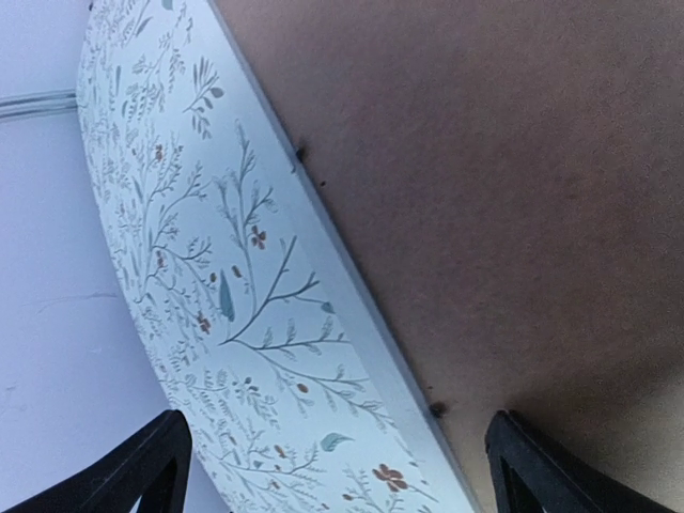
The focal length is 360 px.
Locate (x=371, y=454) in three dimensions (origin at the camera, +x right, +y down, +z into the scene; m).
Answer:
(0.016, 0.097, 0.156)

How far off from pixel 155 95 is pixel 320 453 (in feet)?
0.850

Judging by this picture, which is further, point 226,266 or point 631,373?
point 226,266

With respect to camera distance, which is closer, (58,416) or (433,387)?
(433,387)

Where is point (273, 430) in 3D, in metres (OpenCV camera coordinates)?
(-0.043, 0.117, 0.217)

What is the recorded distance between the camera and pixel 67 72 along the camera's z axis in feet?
1.429

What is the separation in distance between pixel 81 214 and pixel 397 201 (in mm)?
551

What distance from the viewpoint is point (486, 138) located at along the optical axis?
0.264ft

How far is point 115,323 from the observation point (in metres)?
0.451

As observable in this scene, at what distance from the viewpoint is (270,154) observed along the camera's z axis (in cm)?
13.6

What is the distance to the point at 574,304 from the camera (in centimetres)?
7.4

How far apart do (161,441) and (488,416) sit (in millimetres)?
93

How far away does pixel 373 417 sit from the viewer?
14.8 cm

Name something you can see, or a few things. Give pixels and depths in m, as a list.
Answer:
- board (267, 289): 0.176 m

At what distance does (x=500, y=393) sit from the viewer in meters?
0.093

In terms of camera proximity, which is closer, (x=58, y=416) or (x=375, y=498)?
(x=375, y=498)

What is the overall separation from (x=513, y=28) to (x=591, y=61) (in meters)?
0.020

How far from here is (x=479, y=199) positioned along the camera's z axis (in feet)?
0.282
